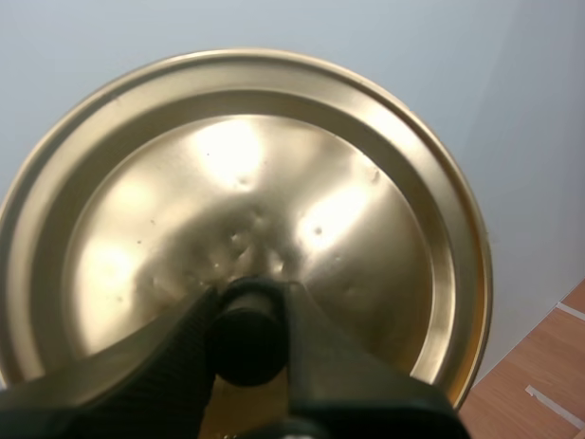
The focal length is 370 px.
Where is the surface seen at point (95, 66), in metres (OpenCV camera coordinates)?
(-0.167, -0.129, 0.309)

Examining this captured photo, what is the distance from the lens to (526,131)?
20.48 inches

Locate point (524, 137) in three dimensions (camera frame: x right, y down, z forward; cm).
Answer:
(33.4, -11.7, 52.2)

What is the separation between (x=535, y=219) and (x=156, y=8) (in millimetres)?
590

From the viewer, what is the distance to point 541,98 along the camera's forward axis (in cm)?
51.6

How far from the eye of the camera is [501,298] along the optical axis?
0.59 metres

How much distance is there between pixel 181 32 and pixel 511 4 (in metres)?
0.41

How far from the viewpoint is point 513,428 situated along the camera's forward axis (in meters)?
0.56

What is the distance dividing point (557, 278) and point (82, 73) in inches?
29.36

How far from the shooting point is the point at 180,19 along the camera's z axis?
325 millimetres

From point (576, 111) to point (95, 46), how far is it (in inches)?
25.39

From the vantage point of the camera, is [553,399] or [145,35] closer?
[145,35]

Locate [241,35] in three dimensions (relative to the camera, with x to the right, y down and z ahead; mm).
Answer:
(-49, -175, 348)

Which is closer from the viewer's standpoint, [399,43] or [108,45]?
[108,45]

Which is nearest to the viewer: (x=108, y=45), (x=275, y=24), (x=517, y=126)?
(x=108, y=45)

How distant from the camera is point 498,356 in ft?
2.04

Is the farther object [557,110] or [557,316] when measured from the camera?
[557,316]

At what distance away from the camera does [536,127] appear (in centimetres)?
52.6

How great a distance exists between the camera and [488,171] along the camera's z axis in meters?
0.51

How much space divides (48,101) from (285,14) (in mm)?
228

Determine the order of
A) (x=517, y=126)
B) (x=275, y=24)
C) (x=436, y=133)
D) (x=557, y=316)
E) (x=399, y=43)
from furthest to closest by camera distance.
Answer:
1. (x=557, y=316)
2. (x=517, y=126)
3. (x=436, y=133)
4. (x=399, y=43)
5. (x=275, y=24)

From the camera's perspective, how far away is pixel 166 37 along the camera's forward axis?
0.33m

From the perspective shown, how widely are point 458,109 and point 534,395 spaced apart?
471 mm
